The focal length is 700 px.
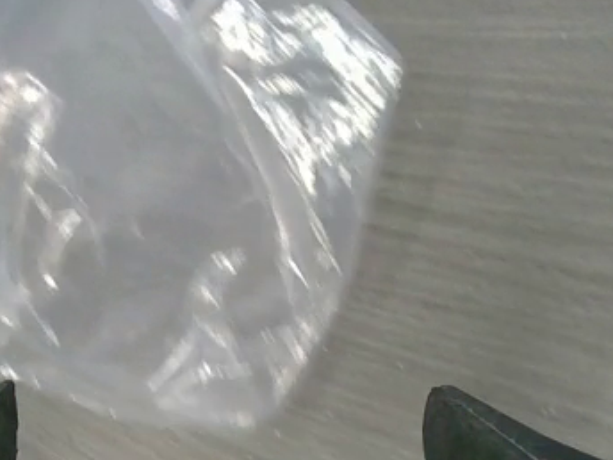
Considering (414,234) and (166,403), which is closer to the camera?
(414,234)

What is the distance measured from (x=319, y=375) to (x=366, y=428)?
0.129 feet

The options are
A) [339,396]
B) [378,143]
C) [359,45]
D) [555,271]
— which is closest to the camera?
[555,271]

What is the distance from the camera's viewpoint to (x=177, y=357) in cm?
42.1

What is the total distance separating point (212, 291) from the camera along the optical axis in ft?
1.366

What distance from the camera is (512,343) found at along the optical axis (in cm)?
33.3

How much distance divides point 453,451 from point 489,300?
22.3 centimetres

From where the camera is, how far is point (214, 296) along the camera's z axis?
0.416m

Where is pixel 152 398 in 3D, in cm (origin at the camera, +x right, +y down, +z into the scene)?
(-9.6, 10.4, 42.1)

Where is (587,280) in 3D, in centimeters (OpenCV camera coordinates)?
(12.5, 2.4, 32.7)

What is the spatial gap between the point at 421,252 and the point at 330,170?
0.074m

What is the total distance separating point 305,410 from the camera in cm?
37.0

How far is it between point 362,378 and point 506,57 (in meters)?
0.181

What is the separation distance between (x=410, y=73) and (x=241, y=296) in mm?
157

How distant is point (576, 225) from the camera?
33.9 centimetres

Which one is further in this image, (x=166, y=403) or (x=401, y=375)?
(x=166, y=403)

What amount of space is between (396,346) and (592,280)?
0.311 feet

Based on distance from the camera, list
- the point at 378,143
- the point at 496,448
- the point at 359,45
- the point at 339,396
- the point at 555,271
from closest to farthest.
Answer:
the point at 496,448
the point at 555,271
the point at 339,396
the point at 378,143
the point at 359,45

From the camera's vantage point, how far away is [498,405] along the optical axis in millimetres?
325

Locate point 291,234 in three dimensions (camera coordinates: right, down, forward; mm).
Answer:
(-9, 3, 406)

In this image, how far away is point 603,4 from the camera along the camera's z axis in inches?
14.62

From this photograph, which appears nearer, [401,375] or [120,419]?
[401,375]

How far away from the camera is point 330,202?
40.1 cm
